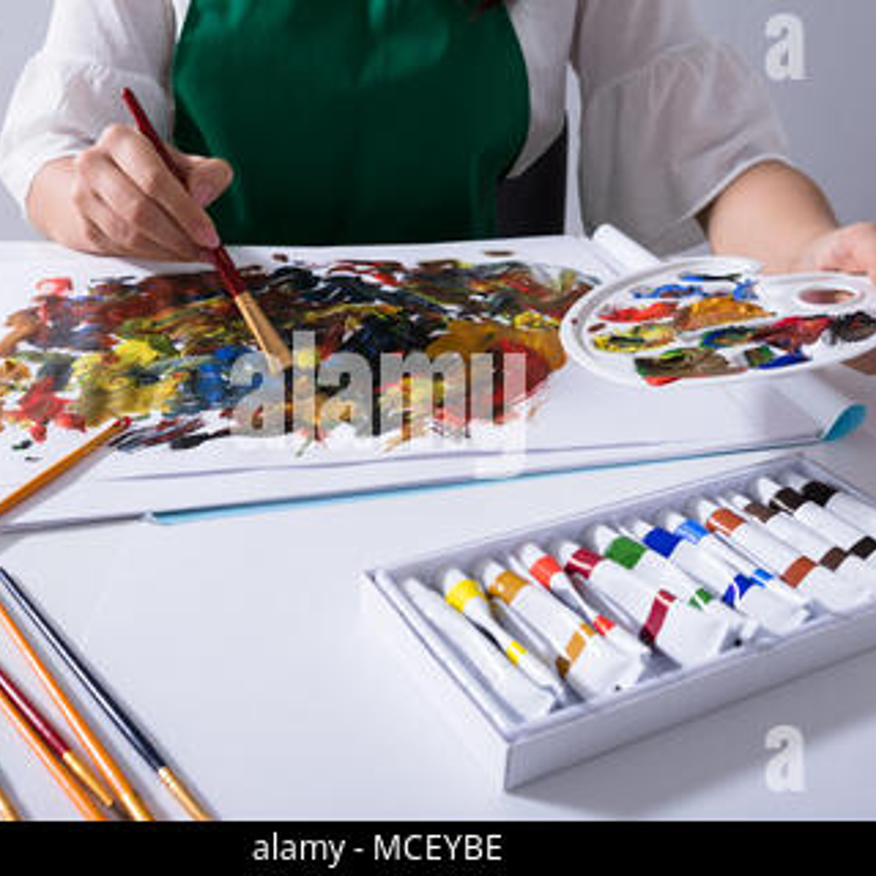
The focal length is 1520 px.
Next, the distance between the box of paint tubes at (655, 611) and the white oval palette at (729, 324). 21.3 cm.
What distance is the white oval palette at (729, 324) from the camera at? 78.5 cm.
Let me know the depth of the white tray for paint tubes at (663, 680). 59.6 cm.
depth of the brush with red handle at (220, 258) 91.8 cm.
Along the viewing direction, how far away is the box of paint tubes at (655, 611)? 63.0 cm.
